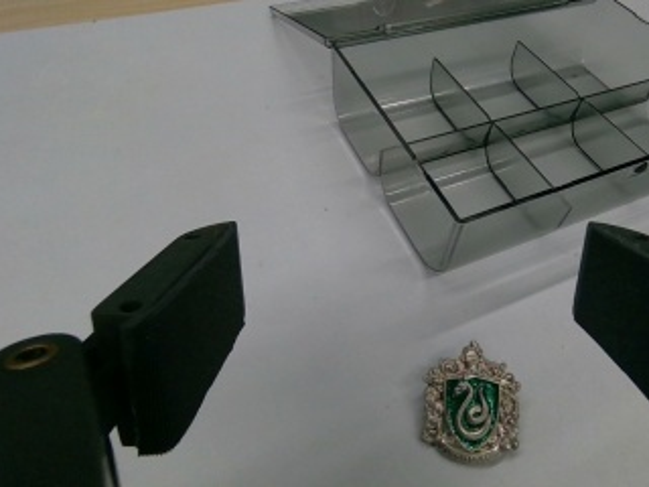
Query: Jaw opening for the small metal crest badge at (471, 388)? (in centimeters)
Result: 3.1
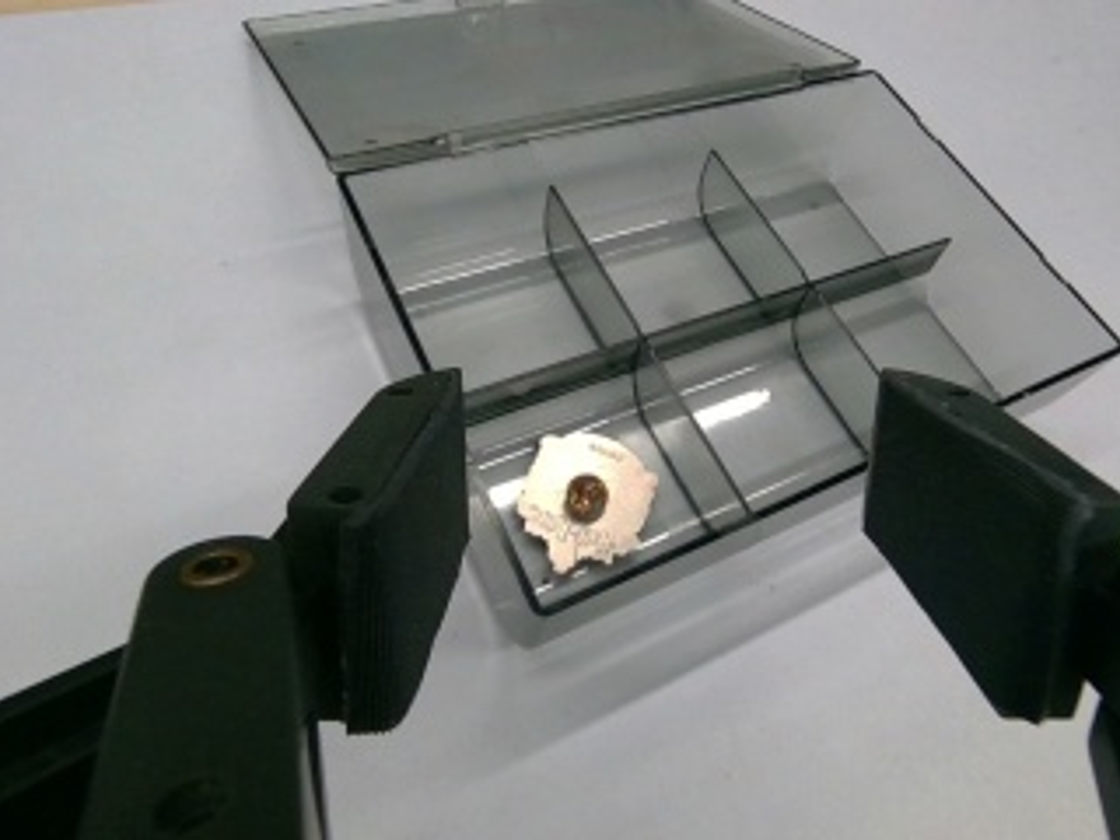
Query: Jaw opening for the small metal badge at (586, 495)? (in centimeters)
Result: 3.2
